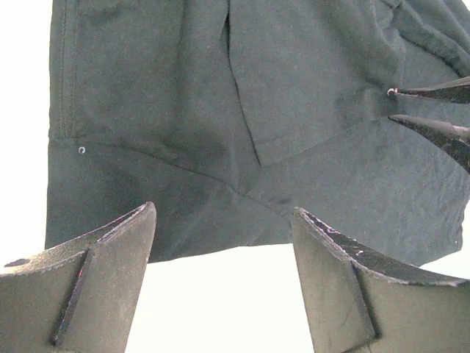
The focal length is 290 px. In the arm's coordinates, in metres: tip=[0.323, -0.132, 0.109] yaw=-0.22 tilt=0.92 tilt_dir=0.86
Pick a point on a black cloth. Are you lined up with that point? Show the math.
Black cloth: pixel (233, 113)
Where the gripper would land, going straight down: (169, 190)
Gap right in the image ≈ 0.059 m
Gap up in the image ≈ 0.062 m
Image right, in the arm's axes = (cos(yaw), sin(yaw)) = (cos(-0.22), sin(-0.22)) = (0.976, -0.218)
Image up, in the arm's axes = (-sin(yaw), cos(yaw)) = (0.218, 0.976)
Move = gap right * image right + gap up * image up = 0.059 * (0.976, -0.218) + 0.062 * (0.218, 0.976) = (0.071, 0.048) m
New position = tip + move = (0.323, -0.132) + (0.071, 0.048) = (0.394, -0.084) m
Length of the move = sqrt(0.071^2 + 0.048^2) = 0.086 m
Lined up (within 0.02 m)? 0.086 >= 0.02, so no
